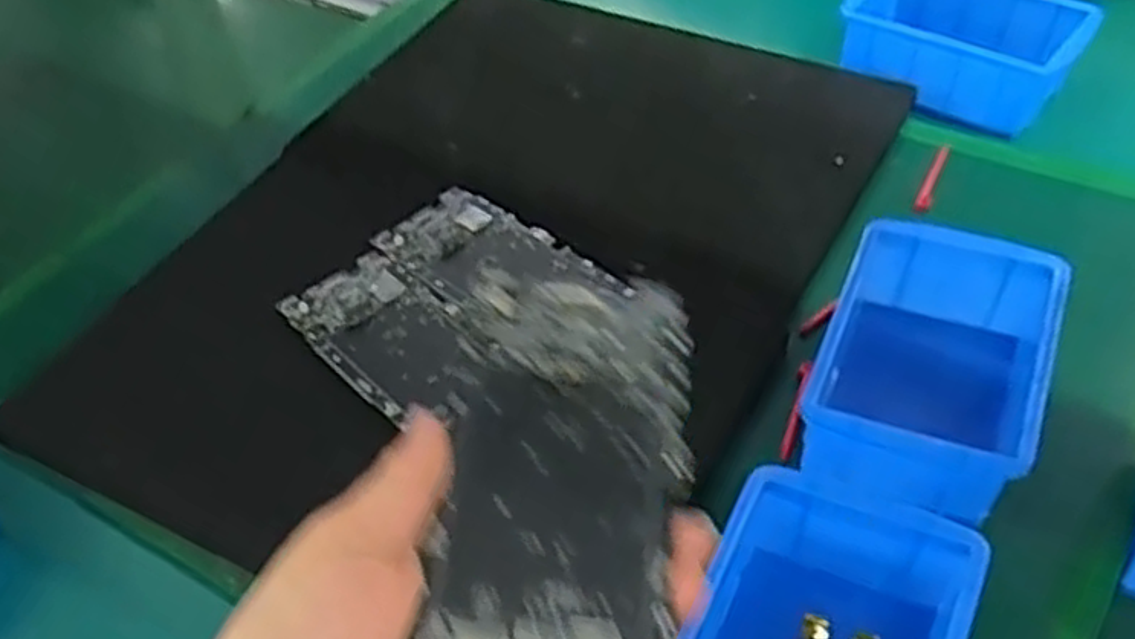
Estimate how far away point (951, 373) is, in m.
0.47
